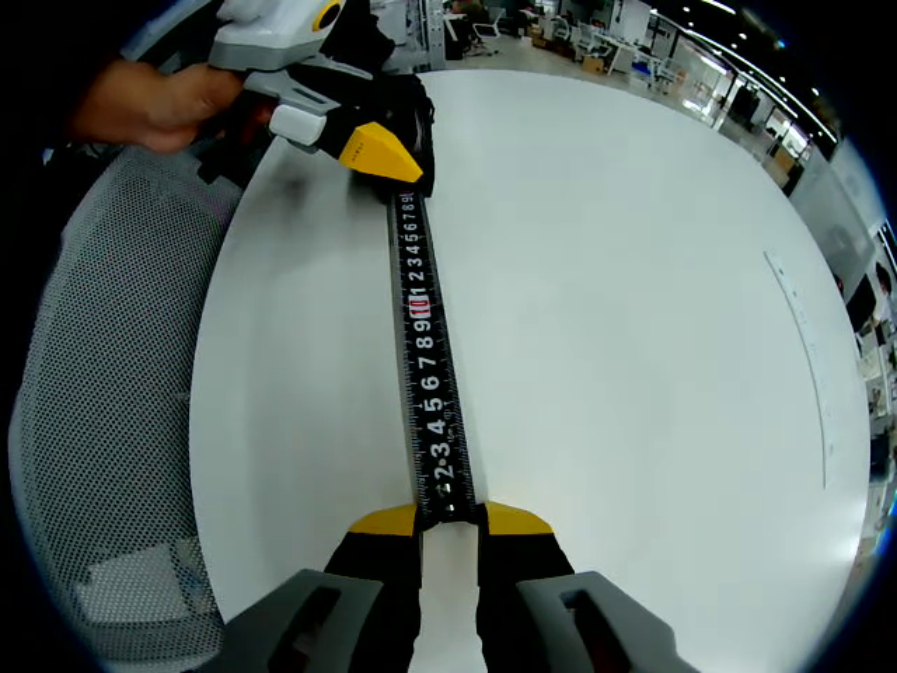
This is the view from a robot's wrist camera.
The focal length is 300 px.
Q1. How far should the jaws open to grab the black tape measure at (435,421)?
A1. My estimate is 2.2cm.

